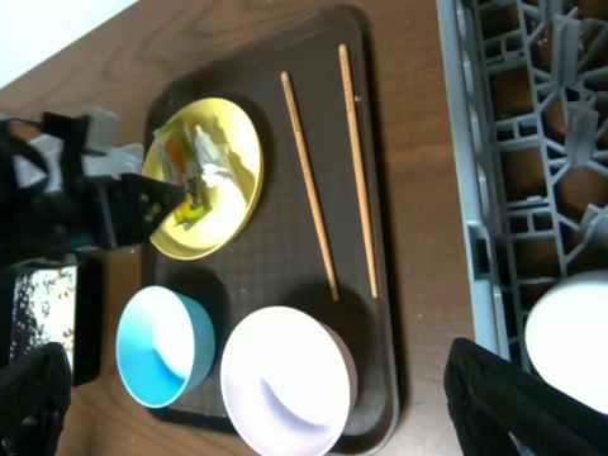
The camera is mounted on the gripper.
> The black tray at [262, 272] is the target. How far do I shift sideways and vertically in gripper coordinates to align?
right: 1.1 centimetres, then down: 14.0 centimetres
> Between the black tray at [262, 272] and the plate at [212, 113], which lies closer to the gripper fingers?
black tray
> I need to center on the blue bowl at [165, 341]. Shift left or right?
left
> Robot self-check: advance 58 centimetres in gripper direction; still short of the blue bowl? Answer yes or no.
no
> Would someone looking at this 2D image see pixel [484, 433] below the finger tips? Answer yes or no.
yes
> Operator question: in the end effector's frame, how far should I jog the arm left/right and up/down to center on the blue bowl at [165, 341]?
left: 9.9 centimetres, then down: 24.4 centimetres
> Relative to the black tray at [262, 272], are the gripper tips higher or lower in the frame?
lower
